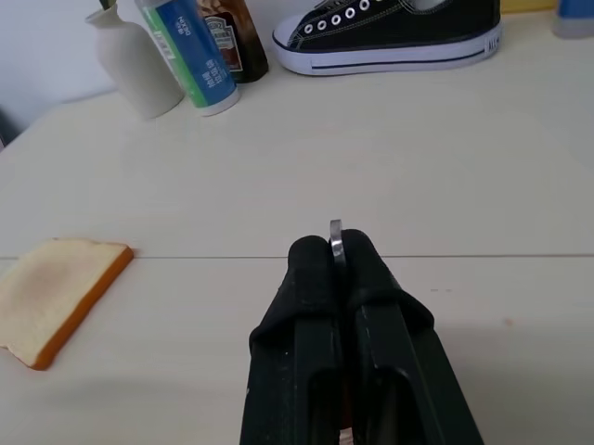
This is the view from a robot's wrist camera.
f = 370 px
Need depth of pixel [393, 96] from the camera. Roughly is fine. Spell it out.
Thirty-seven centimetres
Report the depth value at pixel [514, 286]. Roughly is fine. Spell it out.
Twenty centimetres
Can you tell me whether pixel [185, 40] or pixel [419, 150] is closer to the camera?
Pixel [419, 150]
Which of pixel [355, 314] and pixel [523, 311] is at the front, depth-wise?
Pixel [355, 314]
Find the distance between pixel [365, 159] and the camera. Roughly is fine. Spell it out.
Thirty-two centimetres
